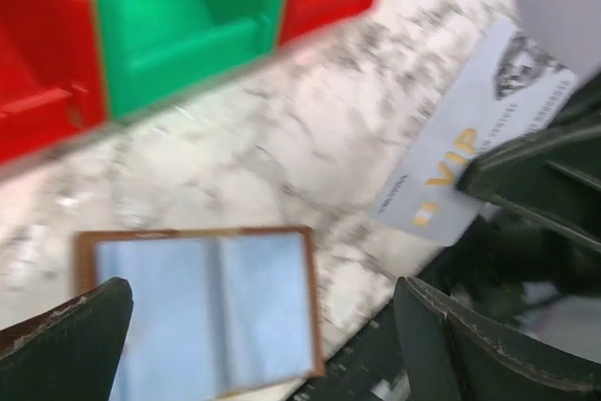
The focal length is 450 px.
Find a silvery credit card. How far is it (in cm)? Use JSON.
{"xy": [511, 89], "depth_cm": 17.2}
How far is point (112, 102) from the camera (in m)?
0.214
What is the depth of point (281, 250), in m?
0.302
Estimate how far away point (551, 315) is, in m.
0.560
